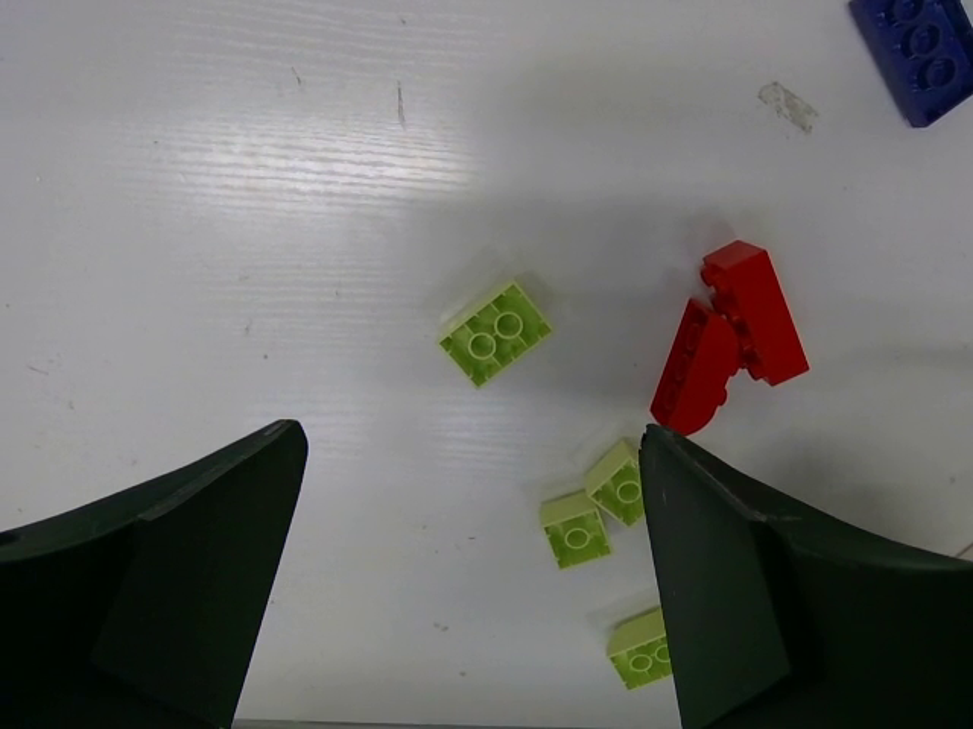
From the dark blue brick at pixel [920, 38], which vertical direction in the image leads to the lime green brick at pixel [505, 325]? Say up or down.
Down

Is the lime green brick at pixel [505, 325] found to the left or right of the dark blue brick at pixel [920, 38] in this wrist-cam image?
Left

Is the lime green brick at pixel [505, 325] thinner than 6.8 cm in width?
Yep

